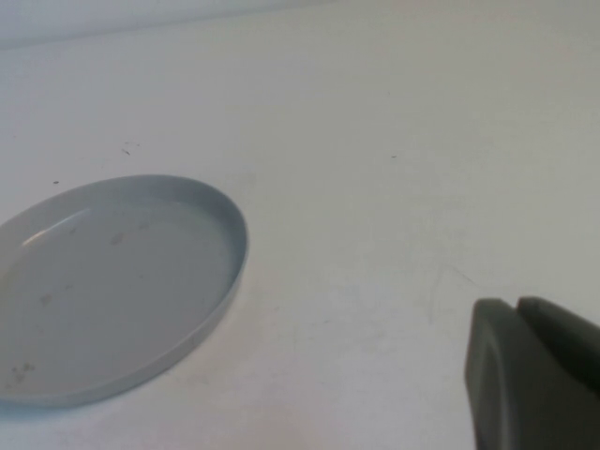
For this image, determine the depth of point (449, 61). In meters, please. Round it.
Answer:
approximately 0.57 m
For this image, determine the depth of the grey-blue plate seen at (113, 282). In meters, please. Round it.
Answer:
approximately 0.36 m
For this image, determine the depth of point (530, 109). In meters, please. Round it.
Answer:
approximately 0.47 m
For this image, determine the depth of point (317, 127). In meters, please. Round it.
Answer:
approximately 0.50 m
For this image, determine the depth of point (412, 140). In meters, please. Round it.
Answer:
approximately 0.46 m
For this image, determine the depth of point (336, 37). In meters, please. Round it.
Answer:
approximately 0.66 m
